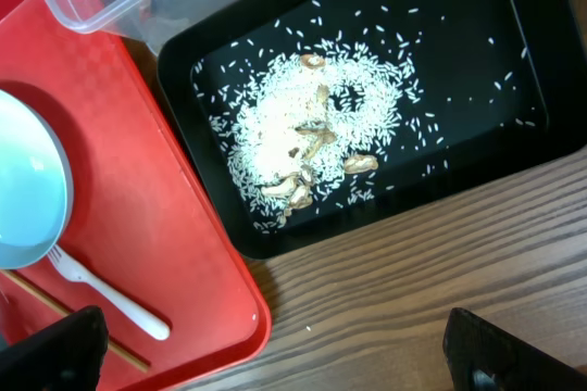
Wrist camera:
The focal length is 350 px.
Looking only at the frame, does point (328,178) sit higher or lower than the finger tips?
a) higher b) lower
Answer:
a
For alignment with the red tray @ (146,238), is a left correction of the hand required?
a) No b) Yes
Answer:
b
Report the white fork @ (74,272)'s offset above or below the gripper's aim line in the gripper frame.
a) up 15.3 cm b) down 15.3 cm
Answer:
b
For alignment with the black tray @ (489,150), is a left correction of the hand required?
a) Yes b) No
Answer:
b
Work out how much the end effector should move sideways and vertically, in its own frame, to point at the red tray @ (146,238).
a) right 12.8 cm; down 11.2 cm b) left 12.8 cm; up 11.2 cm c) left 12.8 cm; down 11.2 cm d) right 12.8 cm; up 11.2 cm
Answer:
c
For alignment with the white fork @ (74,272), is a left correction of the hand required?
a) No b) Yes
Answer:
b
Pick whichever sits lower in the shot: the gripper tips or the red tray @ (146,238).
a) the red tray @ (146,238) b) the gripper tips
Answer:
b
